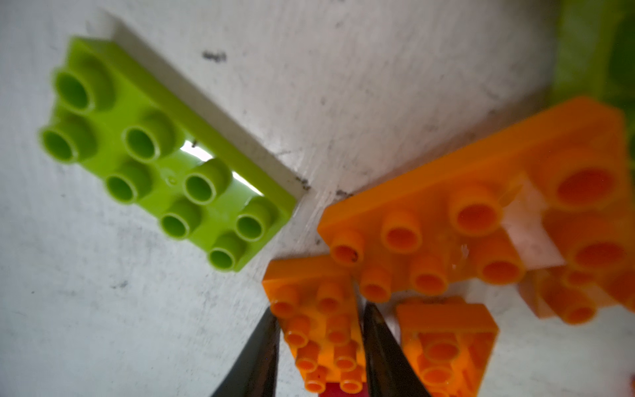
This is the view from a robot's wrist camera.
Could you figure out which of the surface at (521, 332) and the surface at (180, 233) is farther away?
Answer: The surface at (521, 332) is the farther one.
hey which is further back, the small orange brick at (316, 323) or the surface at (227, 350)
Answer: The surface at (227, 350), it's more distant.
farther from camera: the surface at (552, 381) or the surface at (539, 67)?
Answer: The farther one is the surface at (552, 381).
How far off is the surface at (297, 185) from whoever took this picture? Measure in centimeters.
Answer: Roughly 7.4 cm.
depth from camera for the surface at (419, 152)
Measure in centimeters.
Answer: It's 6.7 cm away.
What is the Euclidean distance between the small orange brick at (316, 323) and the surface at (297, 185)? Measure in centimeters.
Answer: Just about 5.1 cm.
